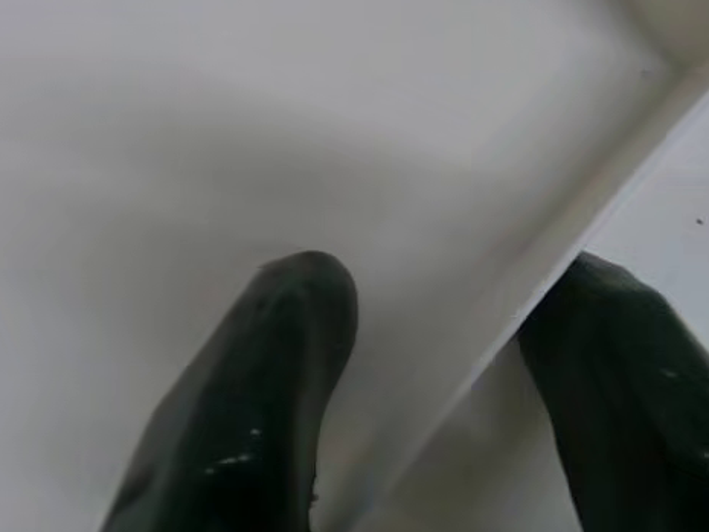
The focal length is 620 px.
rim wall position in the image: [534, 281]
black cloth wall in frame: no
